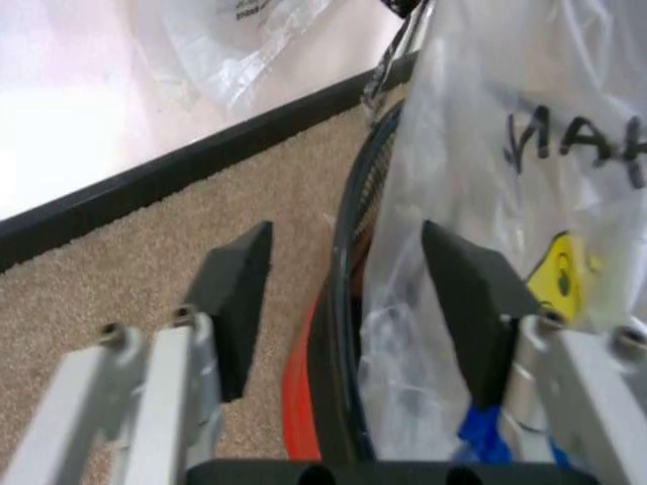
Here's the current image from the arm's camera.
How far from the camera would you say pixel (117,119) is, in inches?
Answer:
Looks like 11.7 in.
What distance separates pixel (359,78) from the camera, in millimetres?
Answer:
484 mm, roughly.
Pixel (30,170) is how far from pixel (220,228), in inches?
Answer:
Approximately 7.1 in.
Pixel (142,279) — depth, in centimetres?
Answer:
It's roughly 36.1 cm from the lens.
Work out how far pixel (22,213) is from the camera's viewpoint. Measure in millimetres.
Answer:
I'd estimate 300 mm.
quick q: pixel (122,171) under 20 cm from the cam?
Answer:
no
